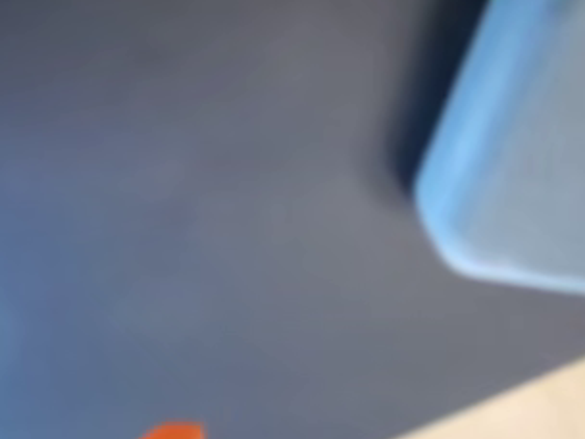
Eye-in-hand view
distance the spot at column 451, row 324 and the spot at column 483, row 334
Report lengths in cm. 1.5 centimeters
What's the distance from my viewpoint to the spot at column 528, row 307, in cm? 19.9 centimeters
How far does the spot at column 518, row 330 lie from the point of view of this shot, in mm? 203 millimeters
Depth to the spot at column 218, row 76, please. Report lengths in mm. 136 millimeters
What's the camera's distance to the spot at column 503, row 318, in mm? 199 millimeters
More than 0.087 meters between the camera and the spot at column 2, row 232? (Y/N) Y
